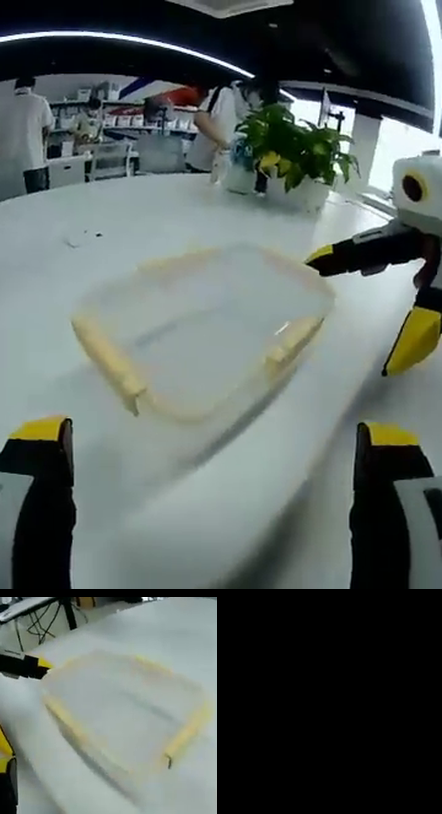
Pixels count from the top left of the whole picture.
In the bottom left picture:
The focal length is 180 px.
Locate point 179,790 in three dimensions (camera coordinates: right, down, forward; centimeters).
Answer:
(6.7, 8.5, 15.3)

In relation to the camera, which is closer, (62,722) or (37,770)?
(37,770)

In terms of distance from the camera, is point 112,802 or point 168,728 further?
point 168,728

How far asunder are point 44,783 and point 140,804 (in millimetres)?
106

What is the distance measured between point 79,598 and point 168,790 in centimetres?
533.1

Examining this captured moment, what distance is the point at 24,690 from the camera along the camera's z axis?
1.136 feet

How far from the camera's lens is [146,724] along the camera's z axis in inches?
8.87

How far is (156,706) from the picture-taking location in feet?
0.805

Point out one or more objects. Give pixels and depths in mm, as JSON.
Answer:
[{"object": "container", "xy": [126, 708], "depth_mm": 254}]

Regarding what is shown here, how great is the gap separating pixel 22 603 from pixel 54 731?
60.0cm

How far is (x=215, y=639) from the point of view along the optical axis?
371 mm

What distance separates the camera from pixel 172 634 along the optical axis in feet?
1.407

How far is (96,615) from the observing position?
375.2 centimetres

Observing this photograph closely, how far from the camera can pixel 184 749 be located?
18.6 centimetres

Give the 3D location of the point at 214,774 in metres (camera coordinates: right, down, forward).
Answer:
(0.108, 0.075, 0.153)

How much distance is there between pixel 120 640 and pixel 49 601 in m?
0.284

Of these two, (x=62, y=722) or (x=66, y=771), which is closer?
(x=66, y=771)

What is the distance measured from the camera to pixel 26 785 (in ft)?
0.604
